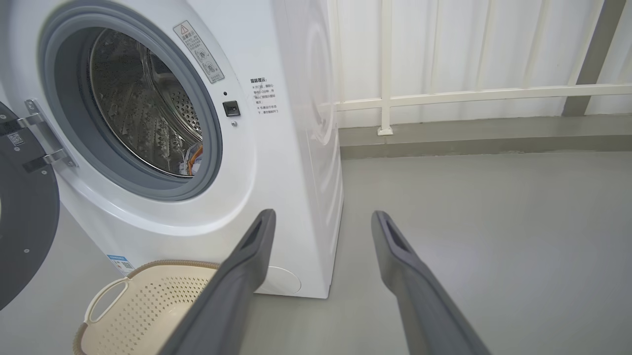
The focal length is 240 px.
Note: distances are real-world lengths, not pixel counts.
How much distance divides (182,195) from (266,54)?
0.317 metres

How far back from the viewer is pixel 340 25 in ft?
3.066

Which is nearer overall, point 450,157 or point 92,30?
point 92,30

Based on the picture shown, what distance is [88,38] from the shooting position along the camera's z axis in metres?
0.363

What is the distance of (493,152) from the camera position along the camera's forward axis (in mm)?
1029

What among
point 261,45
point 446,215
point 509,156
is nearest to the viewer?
point 261,45

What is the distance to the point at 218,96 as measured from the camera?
33.9cm

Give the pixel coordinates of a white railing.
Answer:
[444, 97]

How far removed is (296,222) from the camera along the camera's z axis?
415 millimetres

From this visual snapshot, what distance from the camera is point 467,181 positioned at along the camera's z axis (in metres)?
0.874

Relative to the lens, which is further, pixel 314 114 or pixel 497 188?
pixel 497 188

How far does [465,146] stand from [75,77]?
4.074ft

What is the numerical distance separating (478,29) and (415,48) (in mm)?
237

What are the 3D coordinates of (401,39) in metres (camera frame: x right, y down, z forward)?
(0.343, -0.545, 0.952)

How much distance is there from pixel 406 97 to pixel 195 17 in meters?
0.912

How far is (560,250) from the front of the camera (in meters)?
0.556

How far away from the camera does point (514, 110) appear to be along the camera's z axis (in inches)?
43.18

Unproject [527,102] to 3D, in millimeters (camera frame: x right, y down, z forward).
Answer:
(969, -337, 1075)
